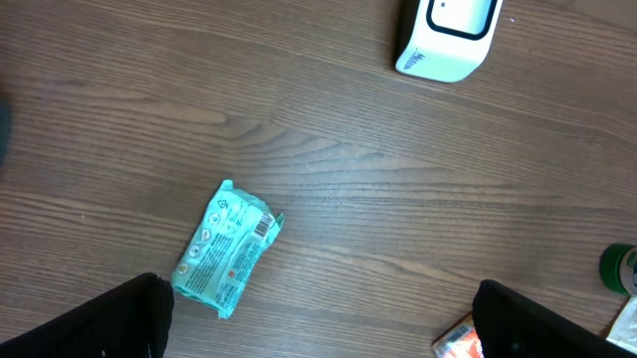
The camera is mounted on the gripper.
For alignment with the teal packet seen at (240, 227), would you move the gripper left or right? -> left
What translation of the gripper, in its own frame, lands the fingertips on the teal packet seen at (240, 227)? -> left 8.1 cm, down 11.8 cm, forward 20.7 cm
